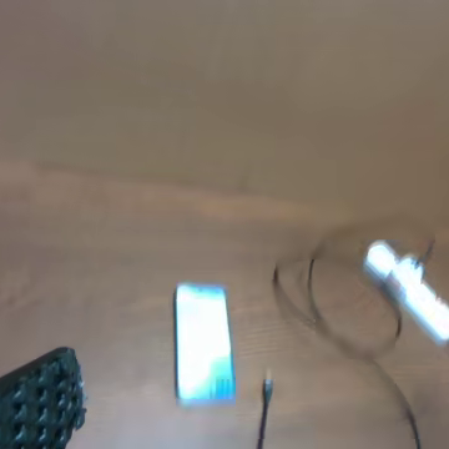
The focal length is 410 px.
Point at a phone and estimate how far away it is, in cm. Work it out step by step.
Position in the image: (205, 361)
Edges: (176, 344), (230, 343)
Apparent size = √((230 − 176)² + (344 − 343)²) = 54 px
Physical size ≈ 7.2 cm
Depth = focal length × physical size ÷ apparent size = 410 × 7.2 ÷ 54 = 54.7 cm
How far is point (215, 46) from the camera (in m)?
0.581
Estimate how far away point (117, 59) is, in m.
0.562
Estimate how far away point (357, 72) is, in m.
0.670
